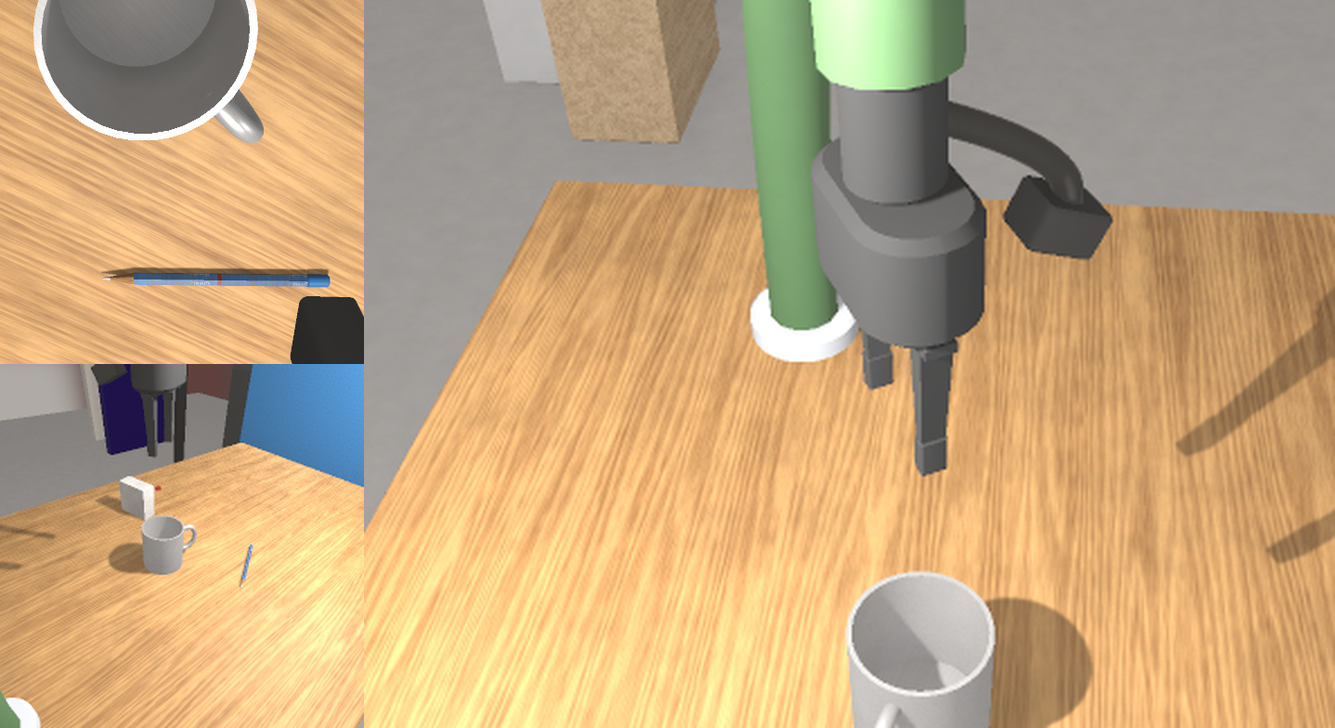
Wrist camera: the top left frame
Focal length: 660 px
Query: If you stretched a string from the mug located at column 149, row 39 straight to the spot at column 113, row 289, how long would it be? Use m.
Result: 0.161 meters
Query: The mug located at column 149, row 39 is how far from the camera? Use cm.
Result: 33.5 centimeters
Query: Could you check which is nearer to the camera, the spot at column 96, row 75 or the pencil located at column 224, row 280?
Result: the spot at column 96, row 75
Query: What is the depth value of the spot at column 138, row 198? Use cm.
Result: 38.2 centimeters
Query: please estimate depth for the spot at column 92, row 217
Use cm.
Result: 38.5 centimeters
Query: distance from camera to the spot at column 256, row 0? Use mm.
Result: 335 millimeters
